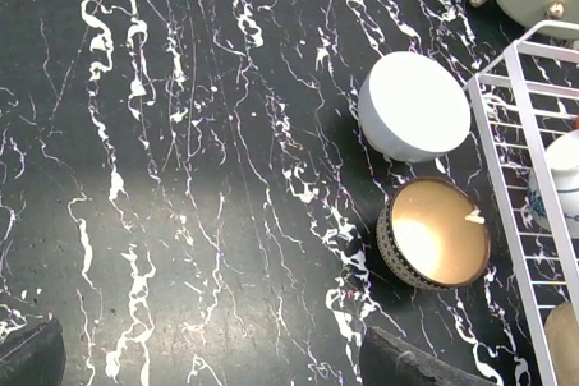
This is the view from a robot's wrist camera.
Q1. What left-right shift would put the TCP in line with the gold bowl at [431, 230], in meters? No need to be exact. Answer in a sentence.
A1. The left-right offset of the gold bowl at [431, 230] with respect to the end effector is 0.22 meters to the right.

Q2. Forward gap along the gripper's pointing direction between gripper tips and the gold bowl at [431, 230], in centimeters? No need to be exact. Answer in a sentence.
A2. The forward distance from the fingertips along the tool axis to the gold bowl at [431, 230] is 28 centimeters.

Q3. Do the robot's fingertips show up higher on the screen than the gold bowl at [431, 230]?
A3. No.

